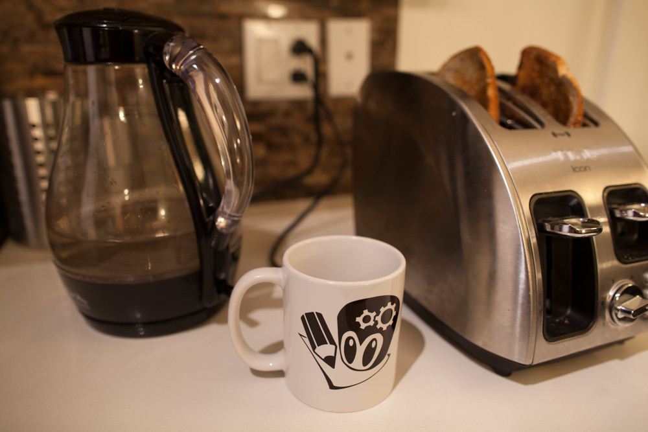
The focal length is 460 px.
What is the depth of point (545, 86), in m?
0.465
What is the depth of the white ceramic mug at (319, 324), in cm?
34.8
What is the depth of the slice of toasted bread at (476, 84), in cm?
45.8
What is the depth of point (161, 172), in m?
0.414
